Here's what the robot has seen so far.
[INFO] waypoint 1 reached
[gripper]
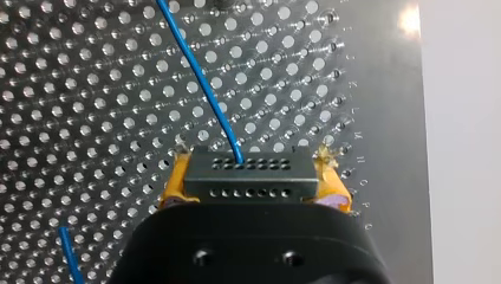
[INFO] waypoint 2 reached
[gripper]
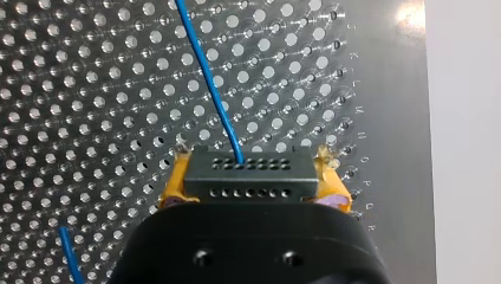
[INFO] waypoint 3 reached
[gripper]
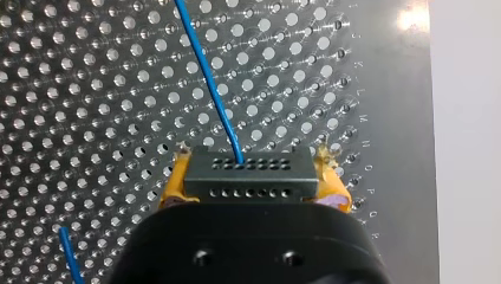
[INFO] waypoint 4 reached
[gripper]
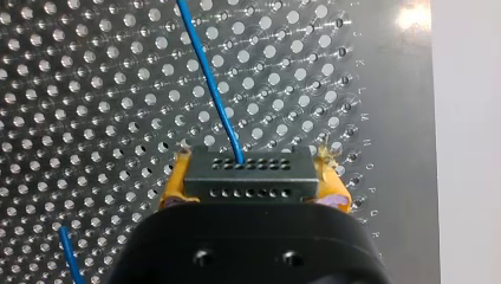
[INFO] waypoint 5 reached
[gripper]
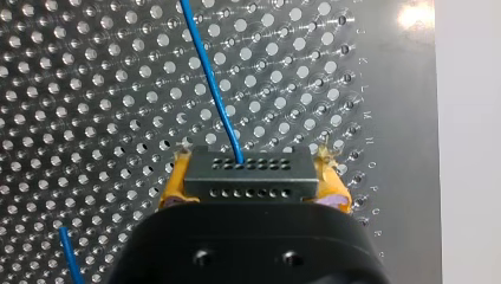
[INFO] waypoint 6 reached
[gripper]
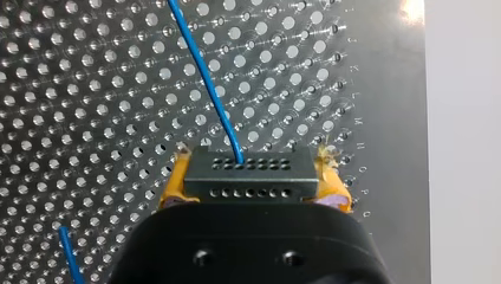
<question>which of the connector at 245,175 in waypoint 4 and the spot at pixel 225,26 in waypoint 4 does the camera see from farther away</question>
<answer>spot at pixel 225,26 in waypoint 4</answer>
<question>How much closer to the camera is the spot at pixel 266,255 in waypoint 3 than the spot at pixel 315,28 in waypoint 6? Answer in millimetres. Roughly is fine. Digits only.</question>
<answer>179</answer>
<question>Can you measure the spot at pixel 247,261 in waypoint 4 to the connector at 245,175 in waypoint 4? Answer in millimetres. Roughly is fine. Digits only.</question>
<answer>47</answer>
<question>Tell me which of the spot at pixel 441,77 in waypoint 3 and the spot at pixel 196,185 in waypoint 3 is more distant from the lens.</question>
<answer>spot at pixel 441,77 in waypoint 3</answer>
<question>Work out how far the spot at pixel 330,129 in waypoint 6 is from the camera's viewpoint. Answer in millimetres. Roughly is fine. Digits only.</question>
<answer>273</answer>
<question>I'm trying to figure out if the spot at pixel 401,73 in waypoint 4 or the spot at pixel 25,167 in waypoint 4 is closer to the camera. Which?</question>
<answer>spot at pixel 401,73 in waypoint 4</answer>
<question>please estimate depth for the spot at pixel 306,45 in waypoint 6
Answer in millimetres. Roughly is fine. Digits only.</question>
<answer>256</answer>
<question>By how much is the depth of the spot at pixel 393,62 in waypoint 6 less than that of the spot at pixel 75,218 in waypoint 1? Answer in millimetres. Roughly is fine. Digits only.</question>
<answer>77</answer>
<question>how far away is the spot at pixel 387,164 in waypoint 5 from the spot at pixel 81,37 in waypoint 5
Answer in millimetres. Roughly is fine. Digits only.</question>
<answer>254</answer>
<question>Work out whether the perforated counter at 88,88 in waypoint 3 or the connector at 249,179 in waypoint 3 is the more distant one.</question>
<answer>perforated counter</answer>
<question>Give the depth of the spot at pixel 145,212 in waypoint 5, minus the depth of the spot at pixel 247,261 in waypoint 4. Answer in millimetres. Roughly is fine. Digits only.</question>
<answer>236</answer>
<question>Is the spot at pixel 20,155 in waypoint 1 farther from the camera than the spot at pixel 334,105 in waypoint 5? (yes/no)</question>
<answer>Yes.</answer>
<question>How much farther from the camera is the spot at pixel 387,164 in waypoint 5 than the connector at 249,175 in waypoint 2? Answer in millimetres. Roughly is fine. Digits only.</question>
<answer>151</answer>
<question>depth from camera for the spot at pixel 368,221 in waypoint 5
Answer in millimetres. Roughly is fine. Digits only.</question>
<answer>286</answer>
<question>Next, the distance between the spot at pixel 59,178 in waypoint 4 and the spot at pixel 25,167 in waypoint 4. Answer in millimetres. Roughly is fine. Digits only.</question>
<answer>32</answer>
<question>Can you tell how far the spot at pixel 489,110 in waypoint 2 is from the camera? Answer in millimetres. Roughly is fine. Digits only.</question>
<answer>259</answer>
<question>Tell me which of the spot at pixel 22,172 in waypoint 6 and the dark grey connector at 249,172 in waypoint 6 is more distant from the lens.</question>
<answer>spot at pixel 22,172 in waypoint 6</answer>
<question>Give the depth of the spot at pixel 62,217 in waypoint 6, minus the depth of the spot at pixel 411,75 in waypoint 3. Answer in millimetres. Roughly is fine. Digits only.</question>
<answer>78</answer>
